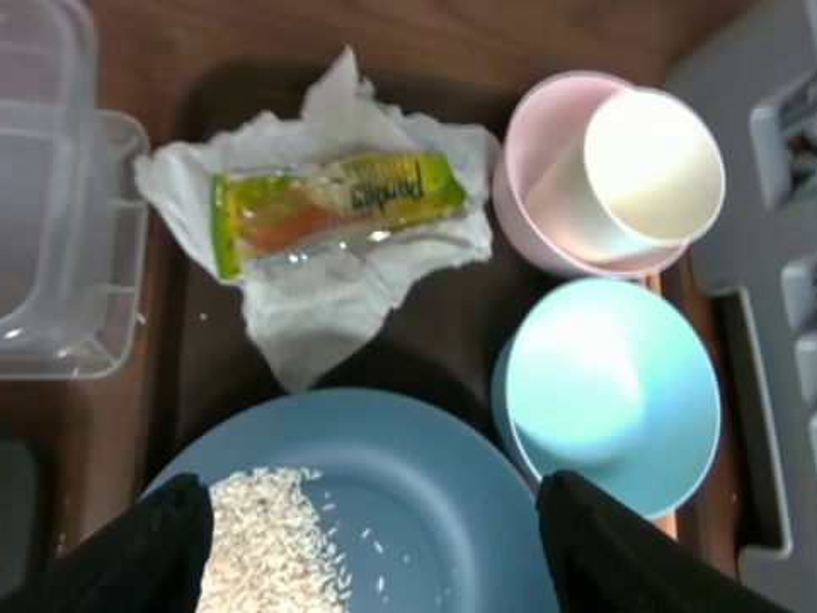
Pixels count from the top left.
To be level with the blue dish at pixel (421, 484), the gripper must still advance 139 mm.
To be level with the light-blue bowl at pixel (606, 402), the gripper must still advance 190 mm.
The side offset from the fingertips to the light-blue bowl at pixel (606, 402) works out to 136 mm to the right.
